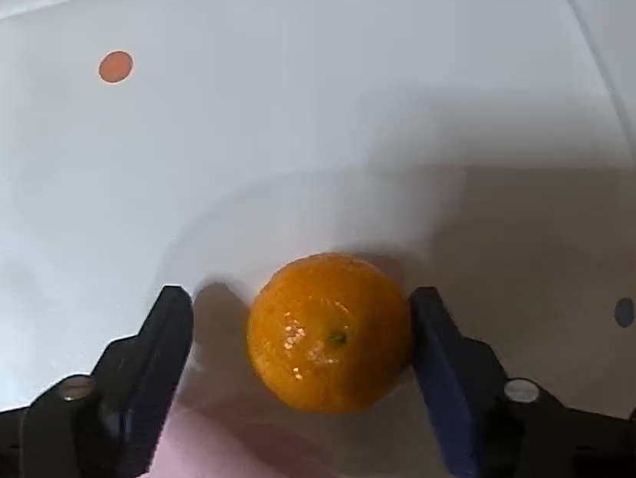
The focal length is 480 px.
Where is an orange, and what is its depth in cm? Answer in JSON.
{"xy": [331, 338], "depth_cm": 9.7}
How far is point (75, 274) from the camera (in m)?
0.133
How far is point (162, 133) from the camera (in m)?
0.148
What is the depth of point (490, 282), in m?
0.135
